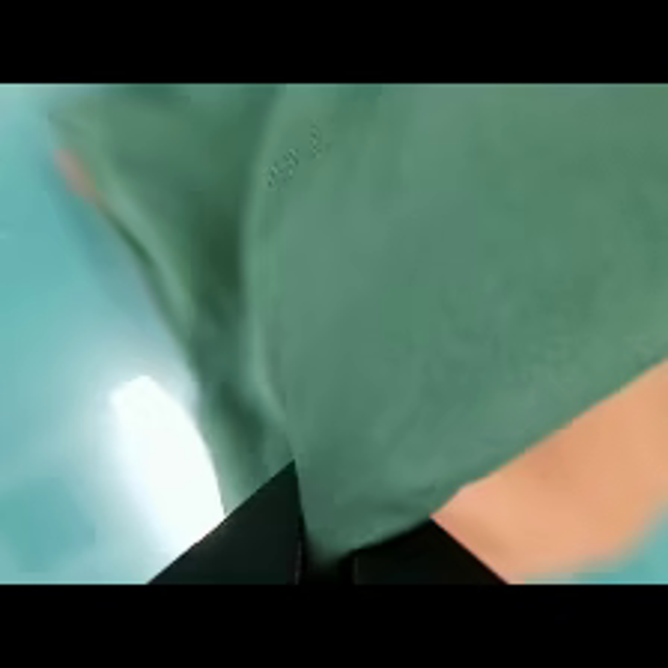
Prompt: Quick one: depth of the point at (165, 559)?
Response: It's 44.1 centimeters away.

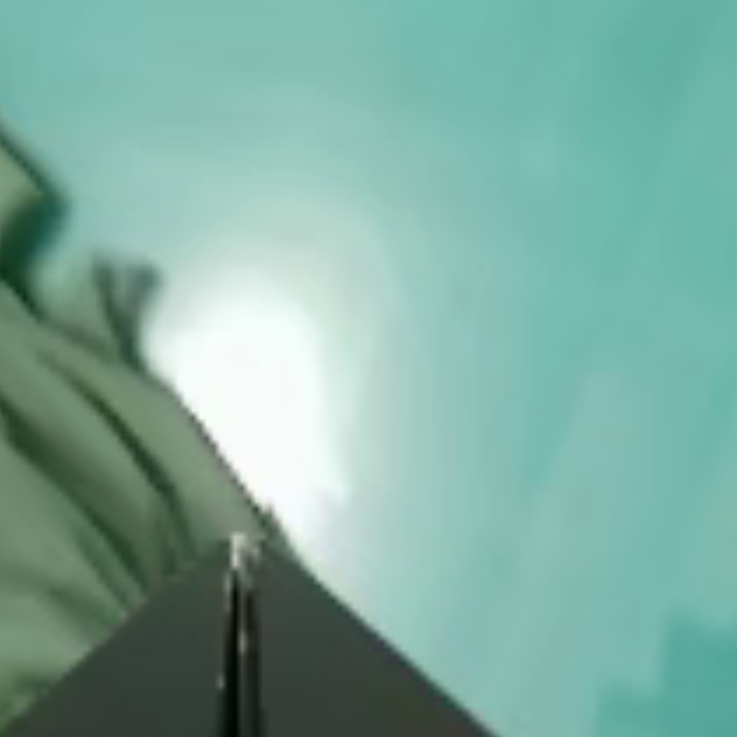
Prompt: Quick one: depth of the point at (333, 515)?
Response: It's 52.0 centimeters away.

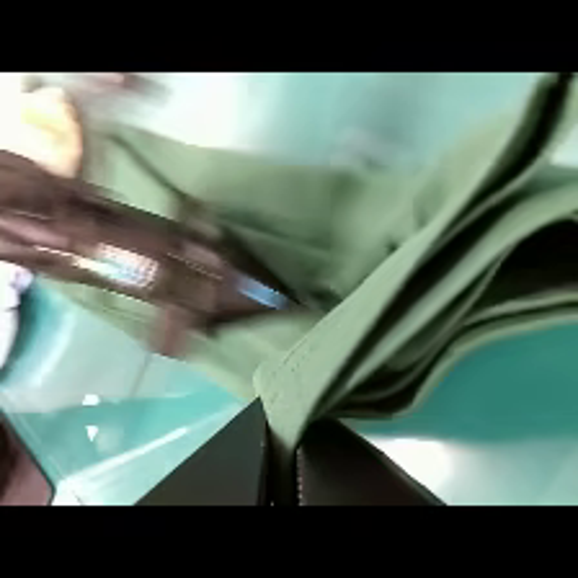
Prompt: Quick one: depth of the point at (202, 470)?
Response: It's 11.6 centimeters away.

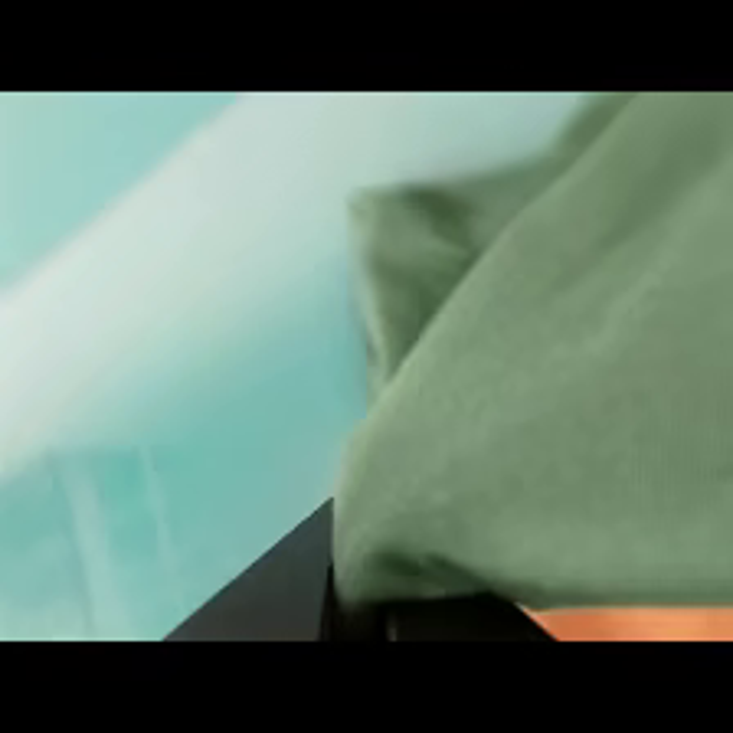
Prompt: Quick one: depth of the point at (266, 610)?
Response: It's 11.2 centimeters away.

